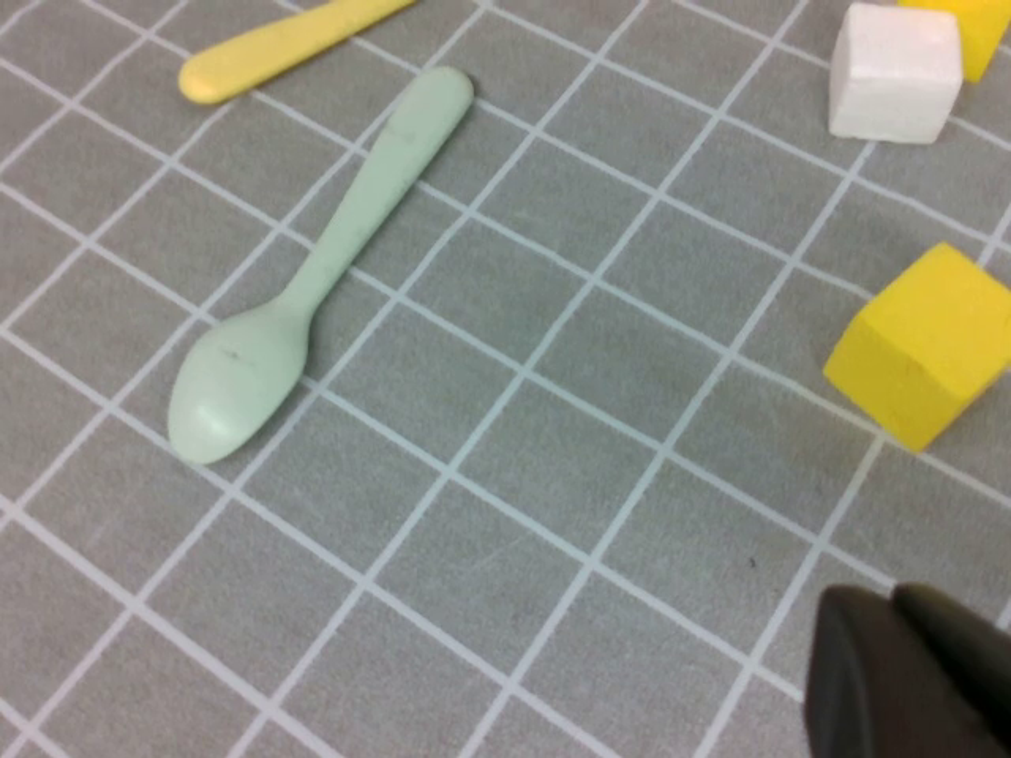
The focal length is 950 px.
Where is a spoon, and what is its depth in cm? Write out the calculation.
Location: (318, 269)
Endpoints: (176, 453), (468, 78)
Apparent span = sqrt((468 - 176)^2 + (453 - 78)^2) = 475 px
Physical span ≈ 15.8 cm
Distance = focal length * physical span / apparent span = 950 * 15.8 / 475 = 31.6 cm
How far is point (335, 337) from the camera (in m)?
0.297
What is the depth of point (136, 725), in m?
0.250
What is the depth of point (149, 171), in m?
0.327
